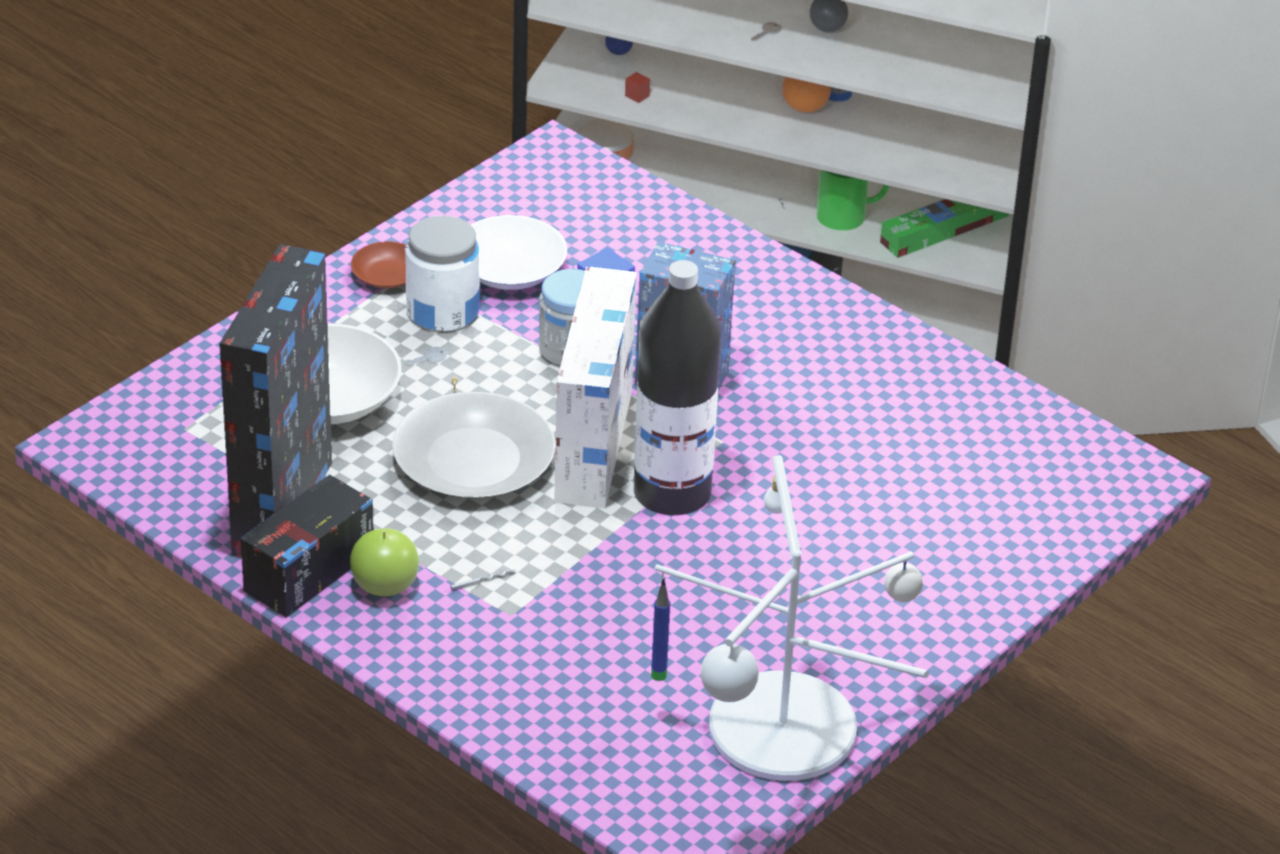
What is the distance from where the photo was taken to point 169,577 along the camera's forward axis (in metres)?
4.947

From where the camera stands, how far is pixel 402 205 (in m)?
5.653

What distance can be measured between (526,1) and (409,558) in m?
1.524

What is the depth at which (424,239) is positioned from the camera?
158.31 inches

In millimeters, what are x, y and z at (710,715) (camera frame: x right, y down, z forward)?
(73, 299, 3580)

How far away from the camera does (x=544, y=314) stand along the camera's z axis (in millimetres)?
3994

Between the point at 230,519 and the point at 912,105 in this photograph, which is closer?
the point at 230,519

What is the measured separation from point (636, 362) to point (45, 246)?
183.0cm

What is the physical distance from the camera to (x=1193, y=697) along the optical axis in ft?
15.834

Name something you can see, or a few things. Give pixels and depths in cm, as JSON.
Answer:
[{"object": "bottle", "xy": [677, 397], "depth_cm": 372.6}, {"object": "ball", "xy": [903, 583], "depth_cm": 351.3}]

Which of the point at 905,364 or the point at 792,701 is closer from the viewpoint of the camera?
the point at 792,701

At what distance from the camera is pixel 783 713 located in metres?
3.562

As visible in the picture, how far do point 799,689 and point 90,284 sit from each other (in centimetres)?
218.3

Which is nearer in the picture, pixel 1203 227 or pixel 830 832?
pixel 830 832

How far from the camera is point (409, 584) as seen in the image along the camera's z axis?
370.2cm

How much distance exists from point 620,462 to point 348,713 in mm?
992

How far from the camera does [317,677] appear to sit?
4.800m

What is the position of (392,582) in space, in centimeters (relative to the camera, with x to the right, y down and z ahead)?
(-26.4, 16.6, 368.2)
